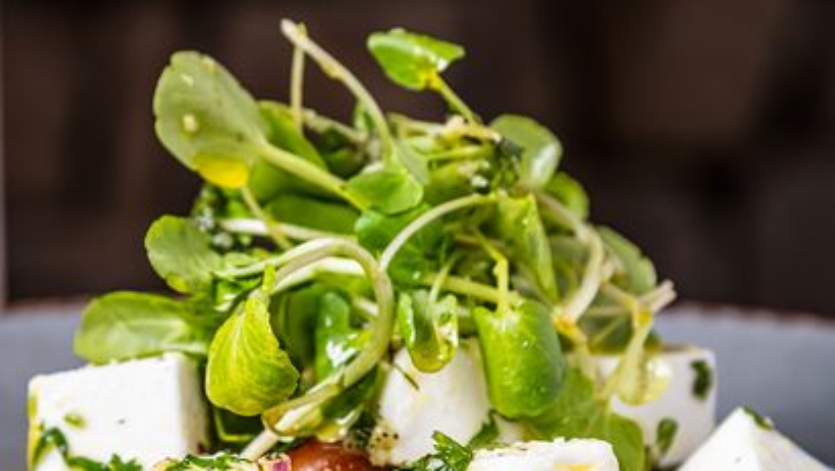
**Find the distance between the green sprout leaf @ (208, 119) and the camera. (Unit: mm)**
460

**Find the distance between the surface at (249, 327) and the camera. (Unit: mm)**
432

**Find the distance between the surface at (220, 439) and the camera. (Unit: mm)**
465

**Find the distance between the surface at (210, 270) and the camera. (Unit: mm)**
458

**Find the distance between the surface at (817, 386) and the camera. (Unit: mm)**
551

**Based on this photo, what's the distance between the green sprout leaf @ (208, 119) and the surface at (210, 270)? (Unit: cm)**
2.2

